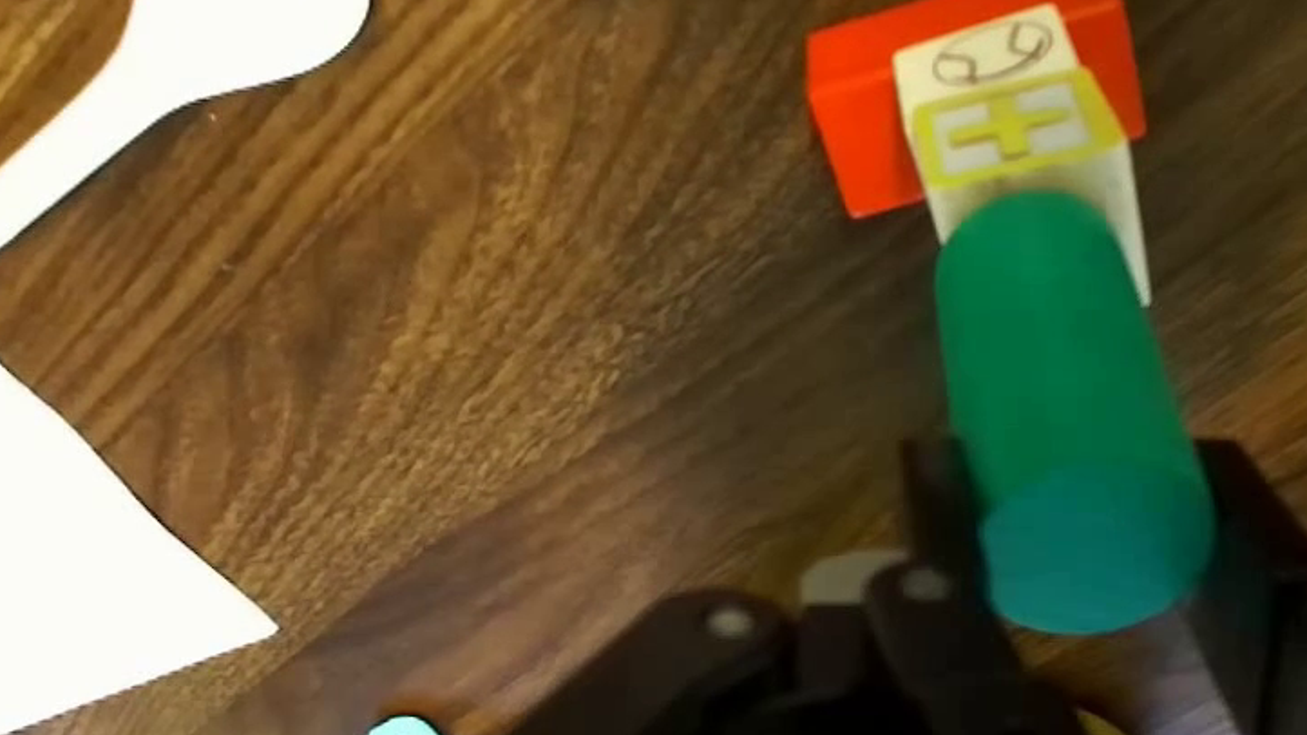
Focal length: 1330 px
Q1. Coming at the green cylinder near column 1094, row 496 from the side opposite the orange block near column 853, row 85: is that the right or left in the camera image?
A1. right

Q2. To move the green cylinder near column 1094, row 496 away from the middle of the image, do I slide it right or left?
A2. right

Q3. With two side-by-side cameras at this spot, which would have the smaller pixel offset between views: the orange block near column 853, row 85 or the green cylinder near column 1094, row 496?
A3. the orange block

Q4. If objects were handed over in order from the top of the image to the bottom, which of the orange block near column 853, row 85 or the green cylinder near column 1094, row 496 would be handed over first?
A4. the orange block

